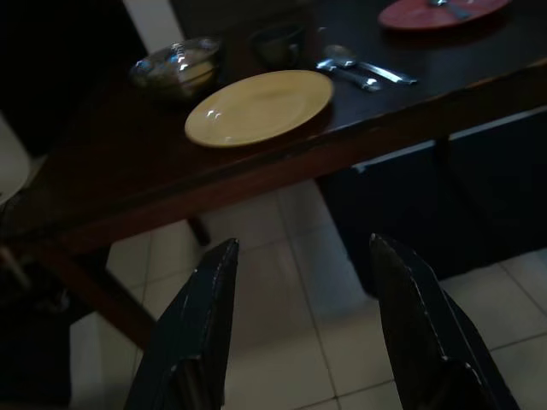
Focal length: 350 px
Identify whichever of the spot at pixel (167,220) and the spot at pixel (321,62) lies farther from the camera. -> The spot at pixel (321,62)
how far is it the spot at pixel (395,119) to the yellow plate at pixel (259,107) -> Approx. 18.7 centimeters
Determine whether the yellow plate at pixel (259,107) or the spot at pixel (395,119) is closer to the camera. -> The spot at pixel (395,119)
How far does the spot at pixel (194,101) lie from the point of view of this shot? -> Approx. 58.6 centimeters
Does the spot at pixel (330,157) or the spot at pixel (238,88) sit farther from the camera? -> The spot at pixel (238,88)
